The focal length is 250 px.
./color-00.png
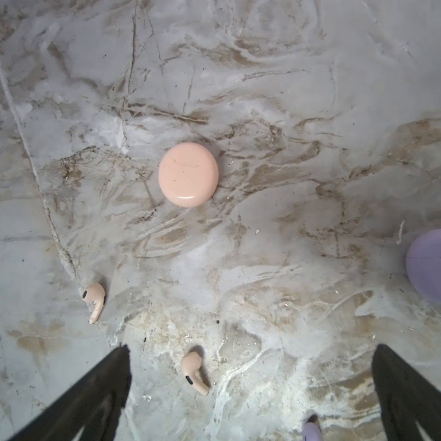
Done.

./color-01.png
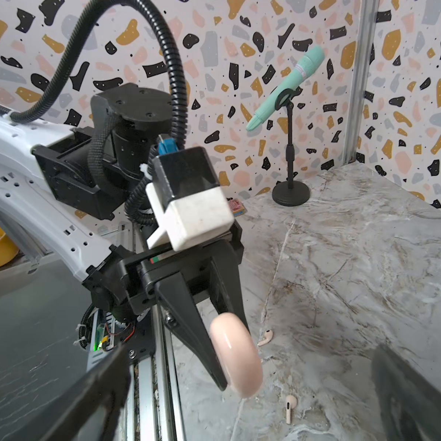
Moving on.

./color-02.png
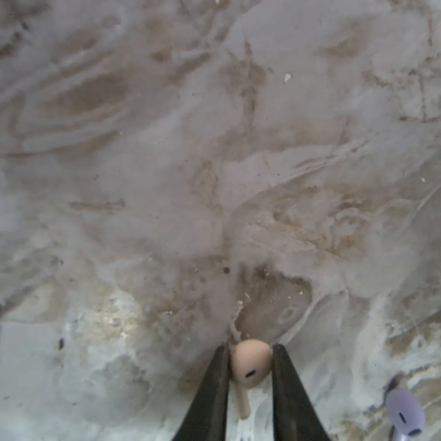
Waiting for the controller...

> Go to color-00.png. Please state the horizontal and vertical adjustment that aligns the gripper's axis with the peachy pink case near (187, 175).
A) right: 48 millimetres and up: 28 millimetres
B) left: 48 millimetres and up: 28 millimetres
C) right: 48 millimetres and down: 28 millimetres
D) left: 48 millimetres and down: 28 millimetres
B
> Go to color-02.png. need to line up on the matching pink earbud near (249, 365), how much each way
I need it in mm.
Right: 0 millimetres and down: 3 millimetres.
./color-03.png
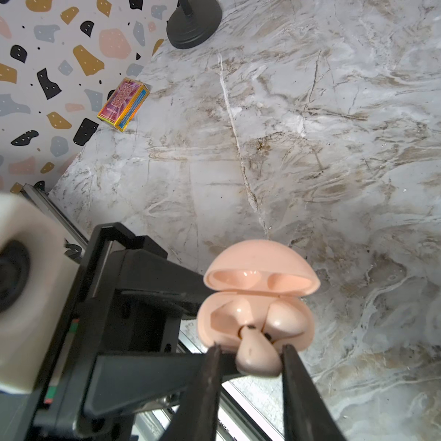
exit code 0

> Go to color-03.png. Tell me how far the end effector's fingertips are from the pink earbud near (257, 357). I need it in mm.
10 millimetres.
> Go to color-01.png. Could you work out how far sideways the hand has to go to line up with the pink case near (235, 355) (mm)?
Left: 8 millimetres.
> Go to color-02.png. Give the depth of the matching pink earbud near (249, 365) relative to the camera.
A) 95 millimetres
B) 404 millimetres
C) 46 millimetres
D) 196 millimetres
A
